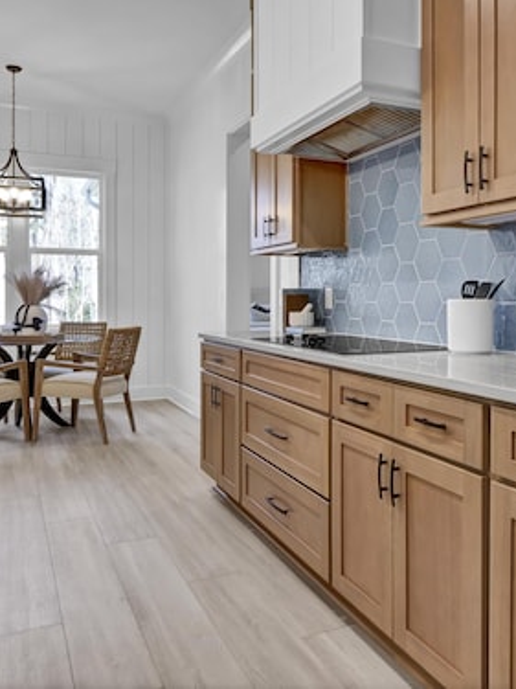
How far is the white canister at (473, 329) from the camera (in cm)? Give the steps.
Opposite edges: (470, 298), (470, 353)
Physical size ≈ 19.0 cm
Apparent size = 353 − 298 = 55 px
Focal length ≈ 640 px
Distance = focal length × physical size ÷ apparent size = 640 × 19.0 ÷ 55 = 221.1 cm
